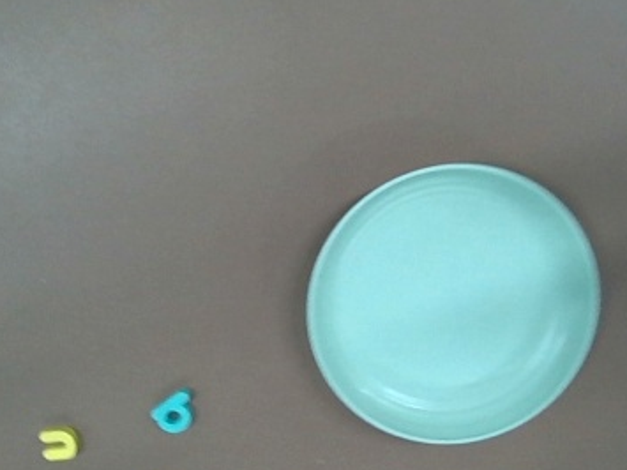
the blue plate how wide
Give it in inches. 7.9
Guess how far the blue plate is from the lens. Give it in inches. 19.1
